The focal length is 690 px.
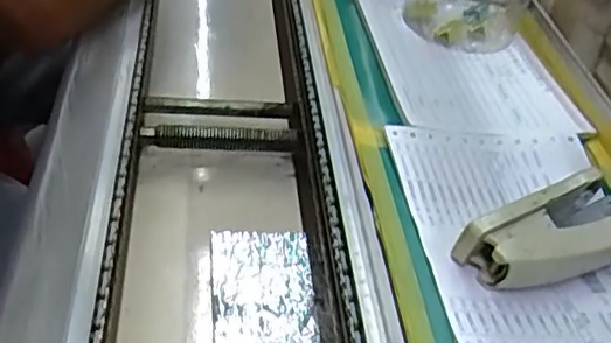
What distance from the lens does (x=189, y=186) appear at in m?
0.567

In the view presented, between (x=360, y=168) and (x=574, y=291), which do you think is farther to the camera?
(x=360, y=168)

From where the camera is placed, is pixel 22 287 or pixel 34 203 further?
pixel 34 203

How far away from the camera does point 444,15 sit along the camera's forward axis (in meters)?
0.590

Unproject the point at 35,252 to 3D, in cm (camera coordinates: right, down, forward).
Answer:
(-14.0, 4.2, 35.0)

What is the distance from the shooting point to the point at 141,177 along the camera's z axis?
22.70 inches

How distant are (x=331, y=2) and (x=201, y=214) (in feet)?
0.683

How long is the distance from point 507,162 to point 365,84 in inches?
4.63

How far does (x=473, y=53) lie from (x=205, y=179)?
0.799 feet

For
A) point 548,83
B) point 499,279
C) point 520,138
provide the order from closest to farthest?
point 499,279 < point 520,138 < point 548,83

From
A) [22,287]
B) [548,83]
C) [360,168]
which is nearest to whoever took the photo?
[22,287]

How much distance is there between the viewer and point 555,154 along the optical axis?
0.473m

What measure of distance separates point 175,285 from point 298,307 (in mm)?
89

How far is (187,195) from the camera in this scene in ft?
1.825

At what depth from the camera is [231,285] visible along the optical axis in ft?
1.594

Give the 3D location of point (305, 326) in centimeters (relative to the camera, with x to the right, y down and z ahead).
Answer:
(0.0, 10.6, 46.8)

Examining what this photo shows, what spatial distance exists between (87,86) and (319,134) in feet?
0.523

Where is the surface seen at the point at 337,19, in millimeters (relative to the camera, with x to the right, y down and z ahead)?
(25, -123, 562)

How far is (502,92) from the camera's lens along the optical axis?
0.525 metres

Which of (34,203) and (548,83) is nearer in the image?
(34,203)

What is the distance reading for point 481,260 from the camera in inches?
15.07

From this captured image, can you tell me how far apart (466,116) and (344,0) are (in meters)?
0.187

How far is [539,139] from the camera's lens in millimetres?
481
